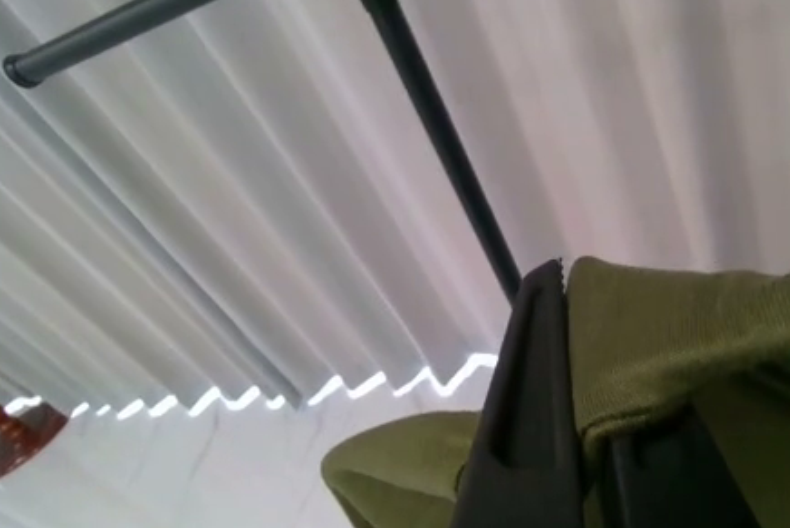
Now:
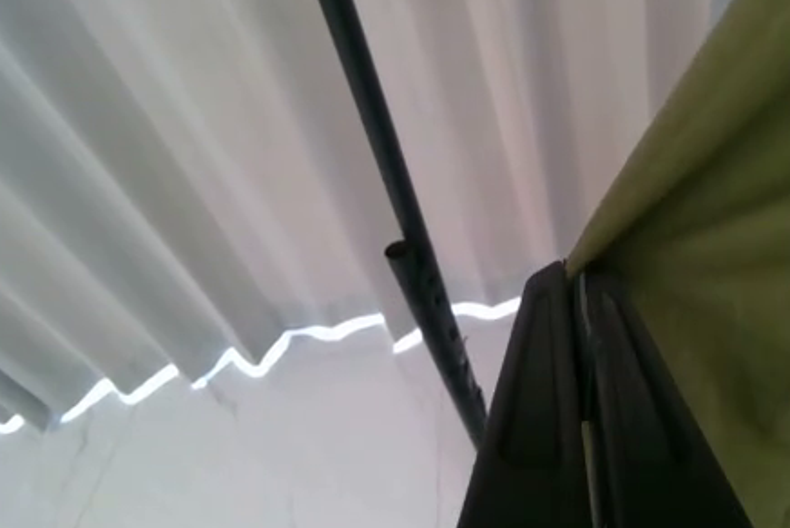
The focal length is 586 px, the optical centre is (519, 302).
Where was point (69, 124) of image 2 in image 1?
[316, 184]
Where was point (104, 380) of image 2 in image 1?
[336, 376]
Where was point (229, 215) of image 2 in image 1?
[429, 253]
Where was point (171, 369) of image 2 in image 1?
[381, 376]
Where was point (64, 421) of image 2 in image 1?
[310, 405]
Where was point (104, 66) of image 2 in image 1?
[340, 139]
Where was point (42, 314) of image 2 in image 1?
[296, 323]
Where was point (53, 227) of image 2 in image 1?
[304, 260]
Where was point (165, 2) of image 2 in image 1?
[383, 89]
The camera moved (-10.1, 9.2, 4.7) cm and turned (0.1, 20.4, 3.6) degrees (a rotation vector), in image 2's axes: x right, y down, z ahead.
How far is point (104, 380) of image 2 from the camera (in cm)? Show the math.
Same point in image 1: (336, 376)
Lens distortion: small
With the camera's turn undone = (336, 376) rotated by (-0.1, -20.4, -3.6) degrees = (72, 414)
Disparity in y = 414 - 380 = 34 px
Pixels from centre = 414 - 302 = 112 px
Depth = (focal length * move down - pixels from centre * move ahead) / disparity = (586 * 9.2 - 112 * 4.7) / 34 = (5391.2 - 526.4) / 34 = 4864.8 / 34 = 143.1 cm
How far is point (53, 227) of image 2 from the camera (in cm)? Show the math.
Same point in image 1: (304, 260)
Lens distortion: small
With the camera's turn undone = (304, 260) rotated by (-0.1, -20.4, -3.6) degrees = (15, 276)
Disparity in y = 276 - 227 = 49 px
Pixels from centre = 276 - 302 = -26 px
Depth = (focal length * move down - pixels from centre * move ahead) / disparity = (586 * 9.2 - (-26) * 4.7) / 49 = (5391.2 - (-122.2)) / 49 = 5513.4 / 49 = 112.5 cm
